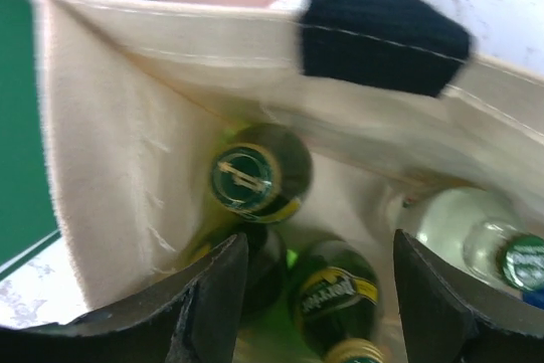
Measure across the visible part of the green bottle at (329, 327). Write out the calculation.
Real span ≈ 4.4 cm
Opposite edges: (300, 331), (378, 322)
Span in the image = √((378 − 300)² + (331 − 322)²) = 79 px
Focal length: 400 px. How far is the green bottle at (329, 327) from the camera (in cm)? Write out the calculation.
Depth = focal length × real span ÷ span in the image = 400 × 4.4 ÷ 79 = 22.3 cm
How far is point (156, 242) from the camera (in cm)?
11.3
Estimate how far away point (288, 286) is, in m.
0.26
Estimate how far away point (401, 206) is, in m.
0.30
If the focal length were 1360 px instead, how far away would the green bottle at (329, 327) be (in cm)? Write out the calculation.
Depth = focal length × real span ÷ span in the image = 1360 × 4.4 ÷ 79 = 75.7 cm
